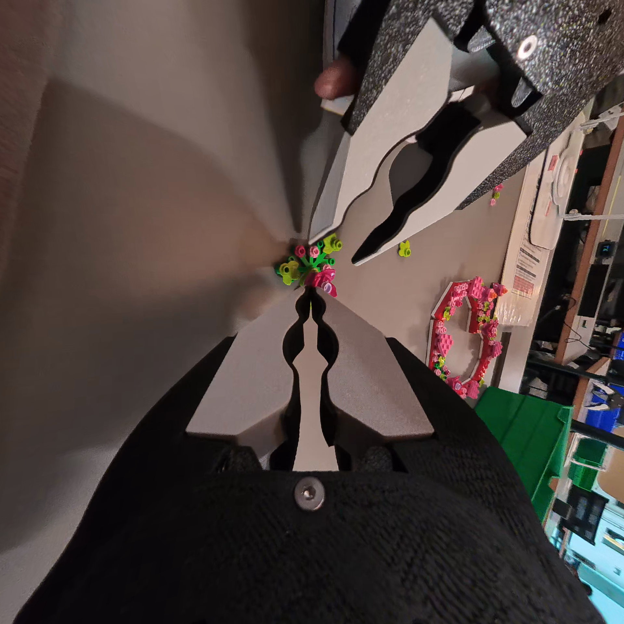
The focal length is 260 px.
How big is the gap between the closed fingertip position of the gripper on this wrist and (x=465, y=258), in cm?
24.6

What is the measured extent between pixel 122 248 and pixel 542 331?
6.222 ft

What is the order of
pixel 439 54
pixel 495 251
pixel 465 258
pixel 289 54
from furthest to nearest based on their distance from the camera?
pixel 495 251
pixel 465 258
pixel 289 54
pixel 439 54

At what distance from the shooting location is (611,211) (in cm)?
124.5

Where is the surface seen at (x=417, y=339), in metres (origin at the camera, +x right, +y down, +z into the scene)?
(0.114, 0.029, 0.282)

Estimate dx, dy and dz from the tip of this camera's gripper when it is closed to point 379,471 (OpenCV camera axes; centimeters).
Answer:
(1.5, 4.8, -9.7)

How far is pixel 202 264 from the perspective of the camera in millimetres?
139

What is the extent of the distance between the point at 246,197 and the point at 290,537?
0.147 meters

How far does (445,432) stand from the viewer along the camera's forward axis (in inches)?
2.56

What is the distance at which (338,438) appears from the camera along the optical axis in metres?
0.074

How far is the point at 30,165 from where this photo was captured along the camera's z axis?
0.317 feet

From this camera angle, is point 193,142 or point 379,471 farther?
point 193,142

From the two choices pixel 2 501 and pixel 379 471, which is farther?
pixel 2 501

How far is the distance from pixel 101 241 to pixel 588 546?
7.387 m

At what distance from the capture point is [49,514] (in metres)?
0.120

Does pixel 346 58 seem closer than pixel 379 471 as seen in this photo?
No

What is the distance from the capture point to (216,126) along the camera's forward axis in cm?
13.0

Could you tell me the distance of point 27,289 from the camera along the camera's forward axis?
10.2cm

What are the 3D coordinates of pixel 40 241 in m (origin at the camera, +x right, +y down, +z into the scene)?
(-0.106, -0.027, 0.102)

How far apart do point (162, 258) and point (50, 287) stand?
4.2 cm

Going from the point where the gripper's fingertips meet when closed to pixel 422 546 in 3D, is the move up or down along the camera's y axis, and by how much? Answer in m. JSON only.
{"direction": "down", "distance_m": 0.052}

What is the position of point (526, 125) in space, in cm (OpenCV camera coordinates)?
(9.3, -8.1, 11.4)

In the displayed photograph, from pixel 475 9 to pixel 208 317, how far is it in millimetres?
164

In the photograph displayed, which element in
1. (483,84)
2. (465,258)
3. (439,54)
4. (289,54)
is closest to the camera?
(439,54)

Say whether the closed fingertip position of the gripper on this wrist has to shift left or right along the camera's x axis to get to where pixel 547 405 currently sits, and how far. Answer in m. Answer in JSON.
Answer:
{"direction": "right", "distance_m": 0.341}

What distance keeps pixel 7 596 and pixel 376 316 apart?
25.8 cm

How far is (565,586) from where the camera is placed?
1.67 inches
